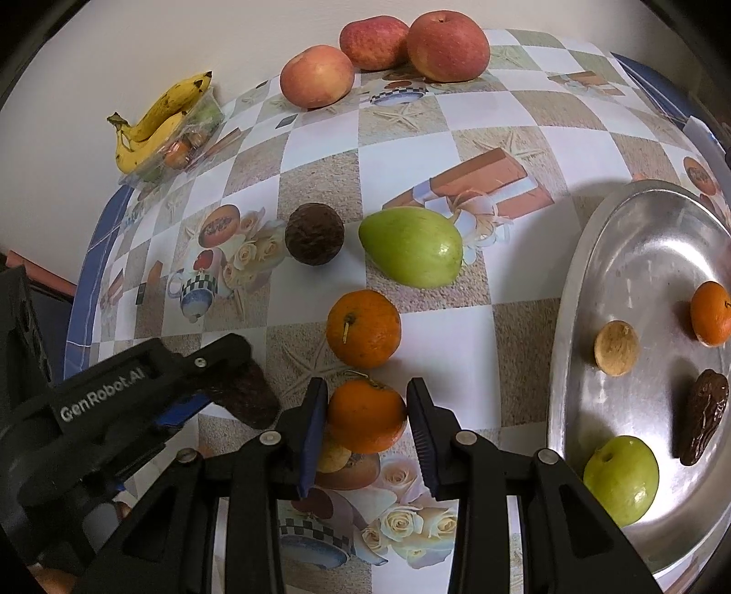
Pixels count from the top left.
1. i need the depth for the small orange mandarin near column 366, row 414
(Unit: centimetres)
Close to 10.9 cm.
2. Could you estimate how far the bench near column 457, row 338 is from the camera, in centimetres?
Approximately 13.5 cm.
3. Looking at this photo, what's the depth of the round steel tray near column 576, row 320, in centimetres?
9.0 cm, roughly.
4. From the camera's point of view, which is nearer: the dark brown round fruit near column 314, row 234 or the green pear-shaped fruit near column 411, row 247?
The nearer one is the green pear-shaped fruit.
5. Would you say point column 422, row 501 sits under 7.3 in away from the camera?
Yes
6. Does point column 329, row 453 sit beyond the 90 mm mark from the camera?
Yes
